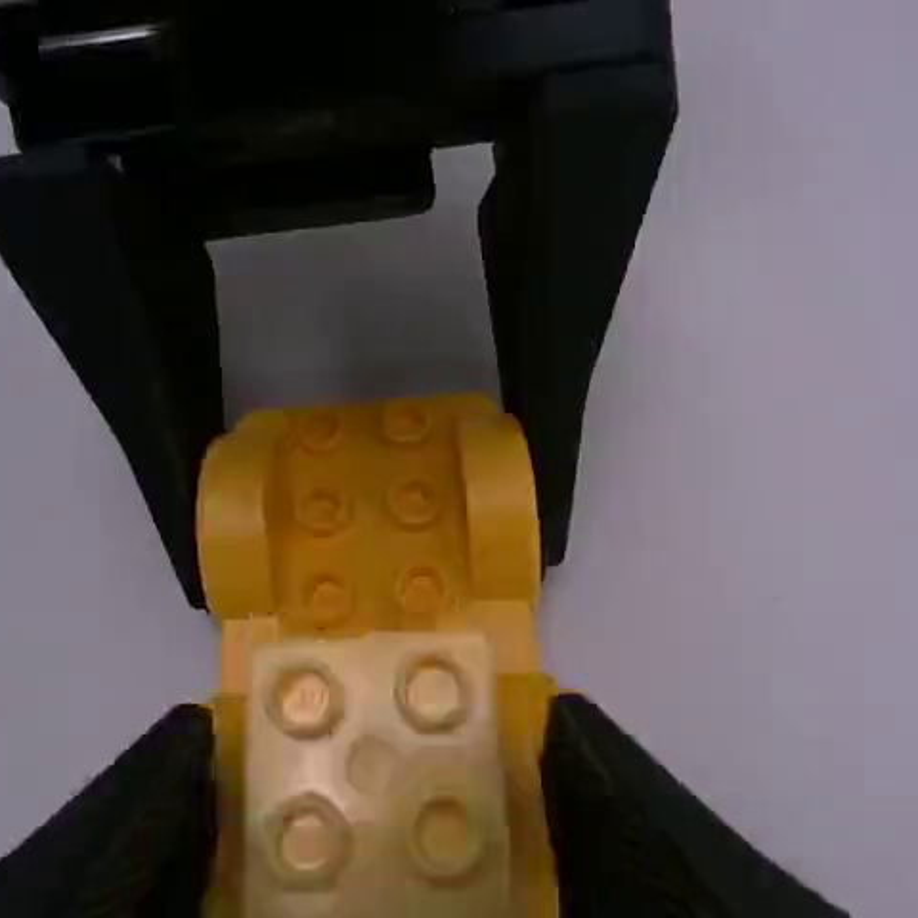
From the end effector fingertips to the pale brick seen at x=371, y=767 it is 0.4 centimeters.
